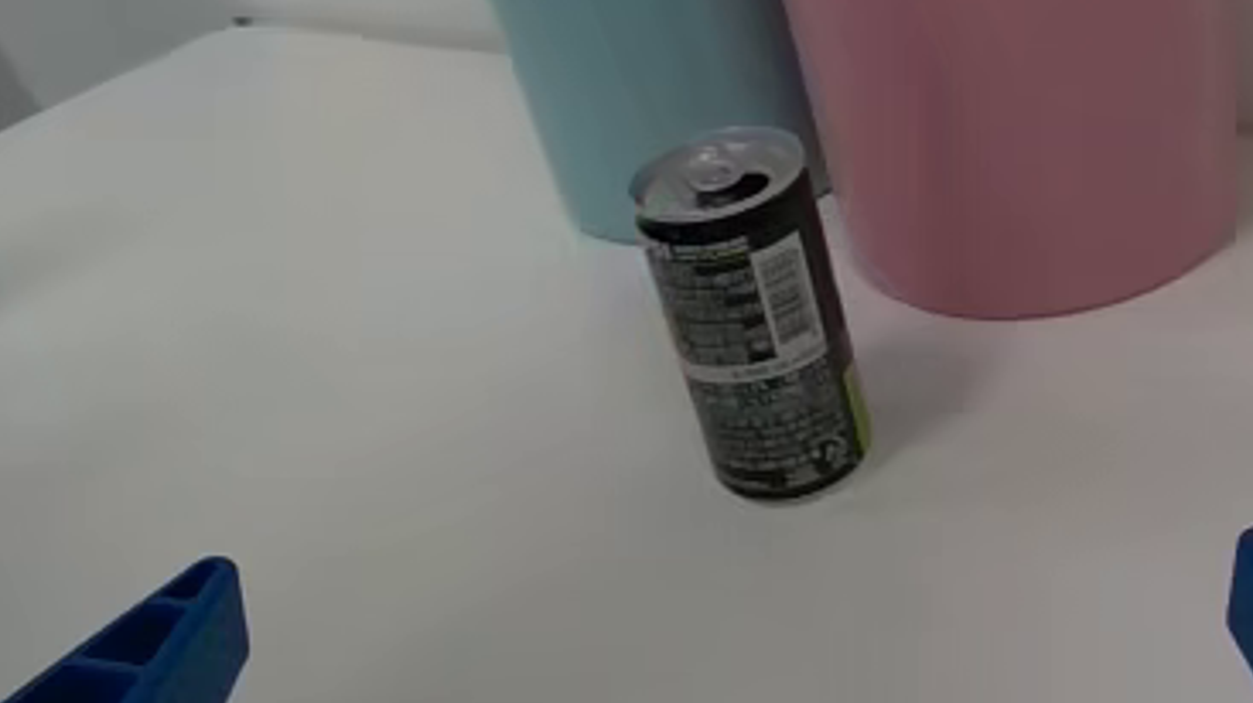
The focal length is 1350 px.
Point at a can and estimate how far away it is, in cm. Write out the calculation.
Position in the image: (742, 267)
Endpoints: (707, 137), (800, 497)
Apparent span = sqrt((800 - 707)^2 + (497 - 137)^2) = 372 px
Physical span ≈ 11.2 cm
Distance = focal length * physical span / apparent span = 1350 * 11.2 / 372 = 40.6 cm
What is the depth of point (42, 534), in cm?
49.0
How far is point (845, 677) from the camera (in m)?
0.34
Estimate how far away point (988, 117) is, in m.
0.43
